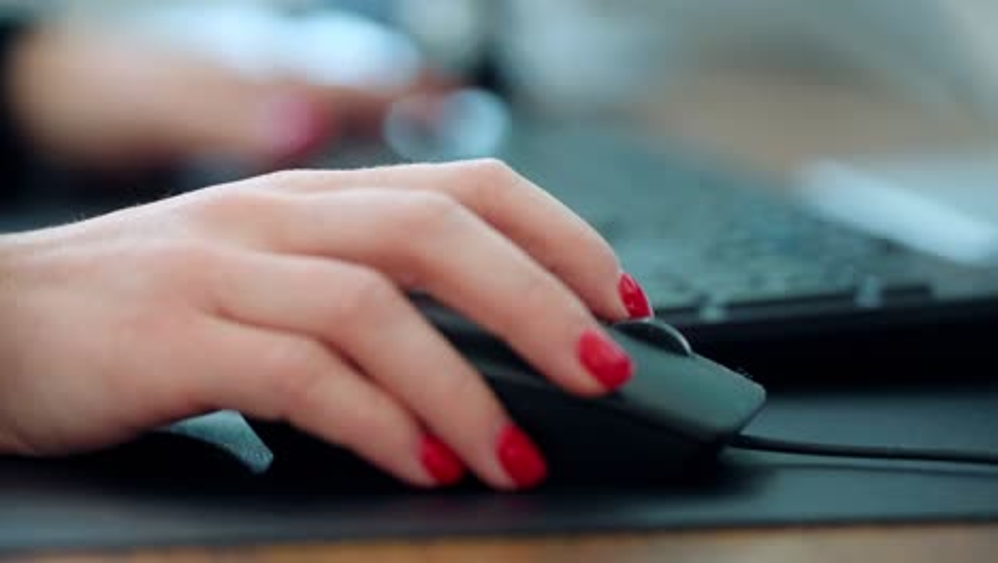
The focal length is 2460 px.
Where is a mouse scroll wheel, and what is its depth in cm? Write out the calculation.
Pixel: (655, 335)
Endpoints: (615, 323), (691, 348)
Apparent size = sqrt((691 - 615)**2 + (348 - 323)**2) = 80 px
Actual size ~ 1.7 cm
Depth = focal length * actual size / apparent size = 2460 * 1.7 / 80 = 52.3 cm
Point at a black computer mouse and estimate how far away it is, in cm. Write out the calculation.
Pixel: (585, 427)
Endpoints: (252, 423), (764, 397)
Apparent size = sqrt((764 - 252)**2 + (423 - 397)**2) = 513 px
Actual size ~ 10.5 cm
Depth = focal length * actual size / apparent size = 2460 * 10.5 / 513 = 50.4 cm
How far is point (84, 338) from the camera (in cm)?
52.6
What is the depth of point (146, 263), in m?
0.53
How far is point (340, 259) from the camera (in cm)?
51.5
